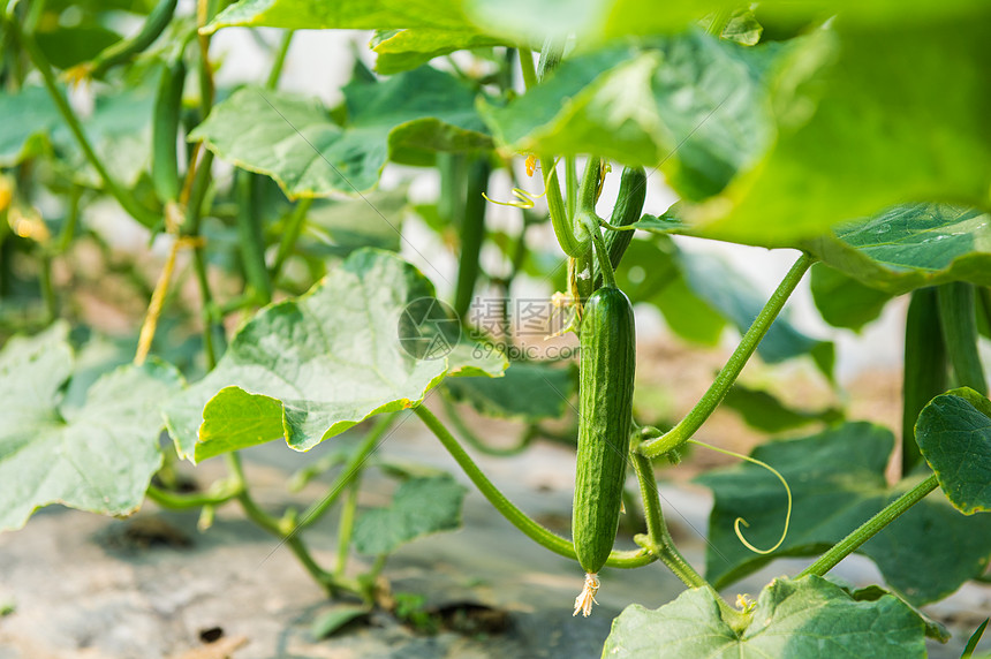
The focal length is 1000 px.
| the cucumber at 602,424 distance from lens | 467 millimetres |
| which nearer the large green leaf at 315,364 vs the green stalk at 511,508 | The green stalk |
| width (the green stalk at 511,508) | 8 millimetres |
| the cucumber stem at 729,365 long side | 117 millimetres |
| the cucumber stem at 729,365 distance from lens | 467 millimetres |
